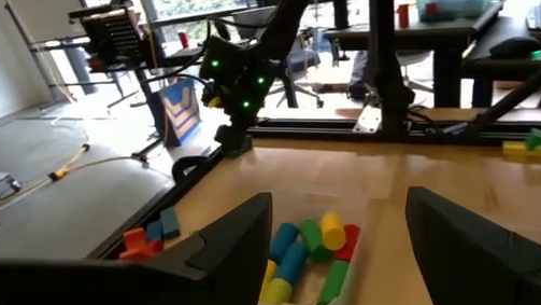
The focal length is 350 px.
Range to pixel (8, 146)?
Relative to the camera, pixel (8, 146) sits at a depth of 3.837m.
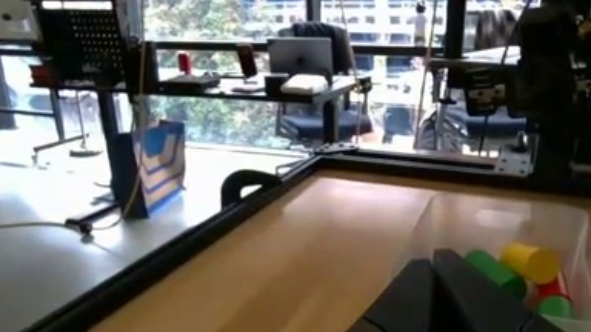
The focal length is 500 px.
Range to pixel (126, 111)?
Relative to the camera, pixel (126, 111) sits at a depth of 3.039m.
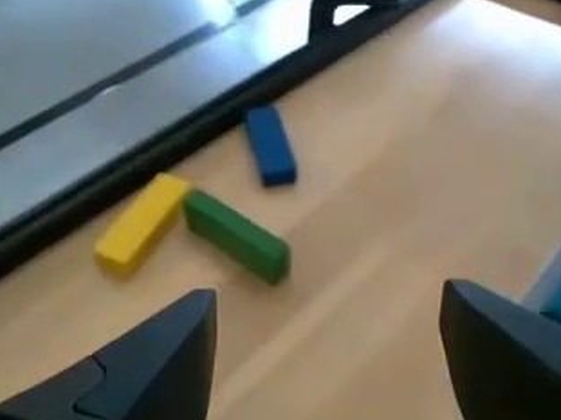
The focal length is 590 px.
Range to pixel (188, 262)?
Relative to the camera, pixel (188, 262) sits at a depth of 0.360m.
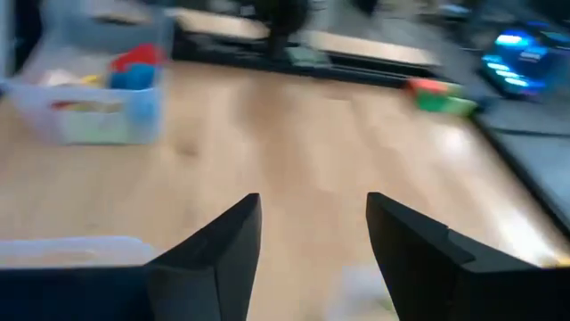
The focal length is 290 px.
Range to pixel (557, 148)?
Relative to the camera, pixel (557, 148) sits at a depth of 2.267m.
